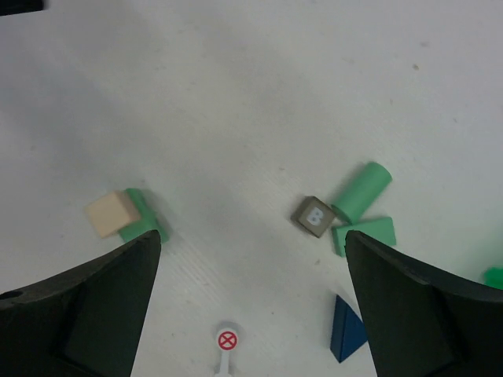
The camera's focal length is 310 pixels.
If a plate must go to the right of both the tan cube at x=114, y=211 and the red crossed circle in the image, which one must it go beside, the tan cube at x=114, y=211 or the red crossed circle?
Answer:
the red crossed circle
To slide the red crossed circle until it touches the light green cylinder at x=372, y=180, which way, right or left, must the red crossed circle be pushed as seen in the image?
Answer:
right
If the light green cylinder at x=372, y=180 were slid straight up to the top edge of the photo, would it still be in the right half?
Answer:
yes
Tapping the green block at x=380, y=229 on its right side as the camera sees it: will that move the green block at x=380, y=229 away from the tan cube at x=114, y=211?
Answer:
no
